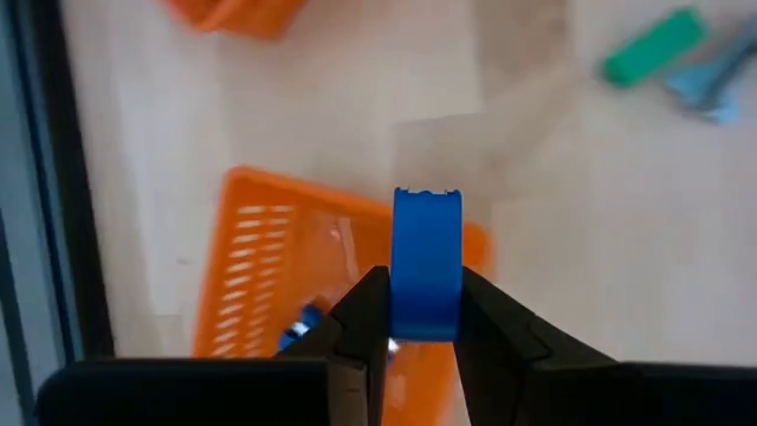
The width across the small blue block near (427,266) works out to 1.6 centimetres.
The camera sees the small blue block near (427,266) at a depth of 8.8 centimetres.
